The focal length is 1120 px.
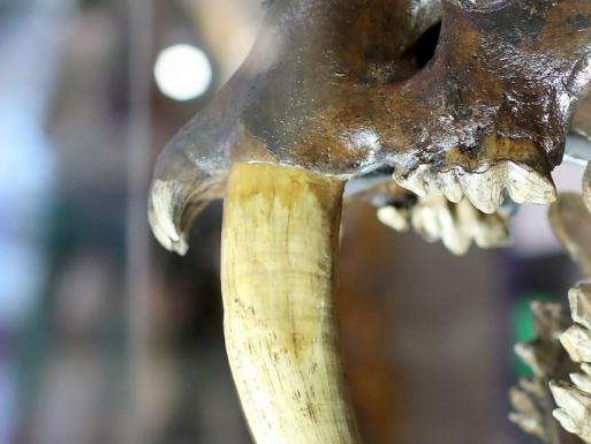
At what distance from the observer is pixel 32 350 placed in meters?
3.58

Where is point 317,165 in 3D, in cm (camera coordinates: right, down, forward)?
(1, -4, 71)

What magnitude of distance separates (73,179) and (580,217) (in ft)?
7.67

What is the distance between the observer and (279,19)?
0.78m

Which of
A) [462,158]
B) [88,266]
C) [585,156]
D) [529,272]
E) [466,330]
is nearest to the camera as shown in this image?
[462,158]

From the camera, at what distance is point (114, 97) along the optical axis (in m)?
2.60

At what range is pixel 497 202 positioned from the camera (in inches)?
27.4

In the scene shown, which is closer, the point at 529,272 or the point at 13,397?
the point at 529,272

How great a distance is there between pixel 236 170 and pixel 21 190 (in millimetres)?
3126

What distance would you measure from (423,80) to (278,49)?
10 cm

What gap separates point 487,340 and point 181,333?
73 centimetres

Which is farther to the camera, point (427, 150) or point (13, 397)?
point (13, 397)

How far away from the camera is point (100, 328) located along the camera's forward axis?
317cm

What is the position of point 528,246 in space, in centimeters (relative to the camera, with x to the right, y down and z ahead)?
(46, 5, 221)

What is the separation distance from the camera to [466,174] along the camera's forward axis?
2.29 feet

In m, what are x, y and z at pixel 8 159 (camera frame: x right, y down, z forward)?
(-0.97, -0.21, 3.79)

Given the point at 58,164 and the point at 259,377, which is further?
the point at 58,164

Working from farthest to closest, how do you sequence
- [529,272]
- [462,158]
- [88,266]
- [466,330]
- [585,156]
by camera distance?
[88,266]
[466,330]
[529,272]
[585,156]
[462,158]

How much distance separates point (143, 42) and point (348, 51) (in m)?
1.54

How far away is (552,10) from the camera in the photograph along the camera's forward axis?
0.74m

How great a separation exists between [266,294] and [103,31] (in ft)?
7.55

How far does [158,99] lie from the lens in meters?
2.02

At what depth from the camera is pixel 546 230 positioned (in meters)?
1.88
